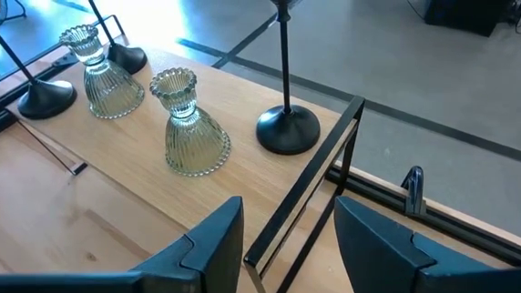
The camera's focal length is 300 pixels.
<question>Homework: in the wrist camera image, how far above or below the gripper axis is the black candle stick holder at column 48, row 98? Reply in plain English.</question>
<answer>In the gripper frame, the vertical correction needed to align with the black candle stick holder at column 48, row 98 is 0.002 m up.</answer>
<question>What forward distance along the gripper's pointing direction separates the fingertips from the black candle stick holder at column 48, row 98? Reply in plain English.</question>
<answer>Moving straight along its axis, the tool tip reaches the level of the black candle stick holder at column 48, row 98 after 0.275 m.</answer>
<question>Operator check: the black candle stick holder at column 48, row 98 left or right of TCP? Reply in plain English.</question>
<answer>The side of the gripper that the black candle stick holder at column 48, row 98 is on is the left.</answer>
